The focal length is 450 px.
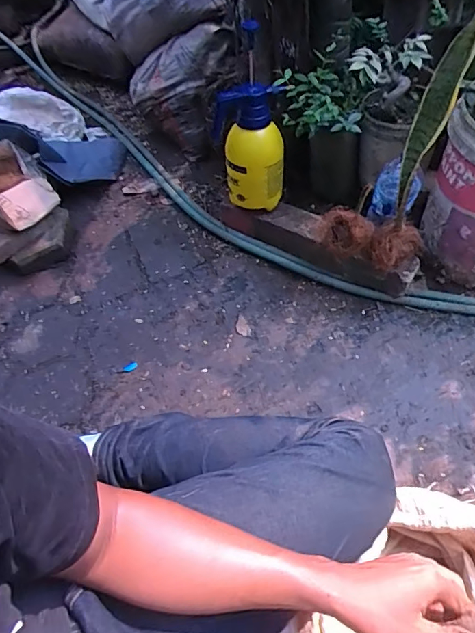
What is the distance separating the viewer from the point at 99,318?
112.4 centimetres

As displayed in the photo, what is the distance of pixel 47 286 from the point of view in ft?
3.990

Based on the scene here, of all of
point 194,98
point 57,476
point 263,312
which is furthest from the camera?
point 194,98

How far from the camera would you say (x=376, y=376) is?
37.35 inches

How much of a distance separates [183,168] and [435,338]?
0.941m

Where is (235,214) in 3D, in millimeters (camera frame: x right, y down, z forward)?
(-6, -268, 1184)

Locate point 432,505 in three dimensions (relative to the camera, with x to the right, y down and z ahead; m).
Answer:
(0.266, 0.259, 0.617)

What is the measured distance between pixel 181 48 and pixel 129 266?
0.657m

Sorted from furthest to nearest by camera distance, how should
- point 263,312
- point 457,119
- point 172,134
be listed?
point 172,134 > point 263,312 > point 457,119

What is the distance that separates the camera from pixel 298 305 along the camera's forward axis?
3.546ft

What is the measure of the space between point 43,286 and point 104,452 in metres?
0.698

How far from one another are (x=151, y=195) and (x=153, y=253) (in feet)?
0.858

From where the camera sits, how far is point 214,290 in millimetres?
1133

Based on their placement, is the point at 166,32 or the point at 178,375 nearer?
the point at 178,375

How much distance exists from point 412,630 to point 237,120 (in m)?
0.930

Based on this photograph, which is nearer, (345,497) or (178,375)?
(345,497)

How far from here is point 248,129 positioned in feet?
3.291

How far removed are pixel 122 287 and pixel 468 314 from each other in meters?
0.835

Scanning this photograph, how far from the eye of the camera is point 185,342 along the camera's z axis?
105.5 cm

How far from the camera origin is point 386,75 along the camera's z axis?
37.82 inches

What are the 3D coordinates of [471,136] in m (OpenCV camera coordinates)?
(0.431, -0.333, 0.832)

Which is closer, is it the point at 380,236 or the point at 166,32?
the point at 380,236

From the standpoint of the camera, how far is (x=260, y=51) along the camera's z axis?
98.5 centimetres
